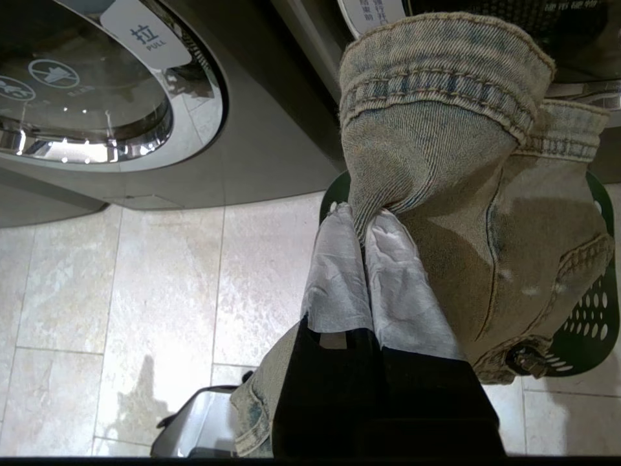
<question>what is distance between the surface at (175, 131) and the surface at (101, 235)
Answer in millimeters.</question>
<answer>699 mm</answer>
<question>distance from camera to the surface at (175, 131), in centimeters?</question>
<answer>62.6 cm</answer>
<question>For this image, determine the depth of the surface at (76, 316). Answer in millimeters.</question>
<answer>1168 mm</answer>
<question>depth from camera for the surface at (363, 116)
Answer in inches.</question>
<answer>5.4 in</answer>
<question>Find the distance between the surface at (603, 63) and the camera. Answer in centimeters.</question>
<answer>42.2 cm</answer>
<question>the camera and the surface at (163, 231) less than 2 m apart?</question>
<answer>yes</answer>
